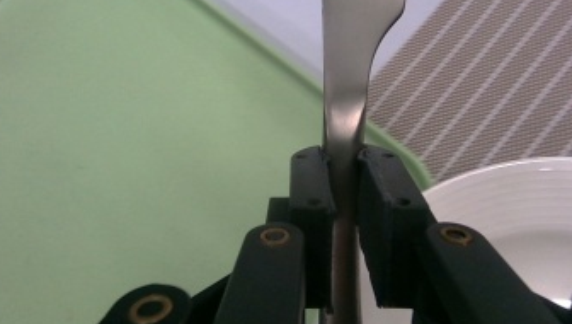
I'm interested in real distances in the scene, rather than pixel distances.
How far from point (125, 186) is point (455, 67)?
21.4 cm

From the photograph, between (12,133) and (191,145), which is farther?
(12,133)

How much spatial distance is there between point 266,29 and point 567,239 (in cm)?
20.1

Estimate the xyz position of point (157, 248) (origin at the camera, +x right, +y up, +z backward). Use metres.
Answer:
(-0.077, -0.051, -0.228)

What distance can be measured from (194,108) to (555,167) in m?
0.199

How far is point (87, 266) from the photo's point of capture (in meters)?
0.238

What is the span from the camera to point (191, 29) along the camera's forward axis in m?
0.256

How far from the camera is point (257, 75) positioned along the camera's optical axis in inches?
9.17

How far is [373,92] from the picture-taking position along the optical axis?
0.211 meters

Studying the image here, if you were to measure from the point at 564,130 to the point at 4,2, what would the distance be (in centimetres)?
41.6

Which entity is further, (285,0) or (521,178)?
(285,0)

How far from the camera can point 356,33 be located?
3.63 inches

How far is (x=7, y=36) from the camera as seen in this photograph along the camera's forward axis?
30.6 centimetres

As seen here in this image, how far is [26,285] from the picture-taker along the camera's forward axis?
0.248m

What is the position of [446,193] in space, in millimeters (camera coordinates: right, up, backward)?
(70, -14, -157)

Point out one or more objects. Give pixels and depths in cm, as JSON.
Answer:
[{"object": "striped mat", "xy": [542, 60], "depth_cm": 18.8}, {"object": "metal table knife", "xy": [360, 2], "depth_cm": 9.3}, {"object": "tray", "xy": [101, 147], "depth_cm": 25.6}]

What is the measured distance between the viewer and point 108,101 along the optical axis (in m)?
0.263

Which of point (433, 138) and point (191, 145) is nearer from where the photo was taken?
point (433, 138)
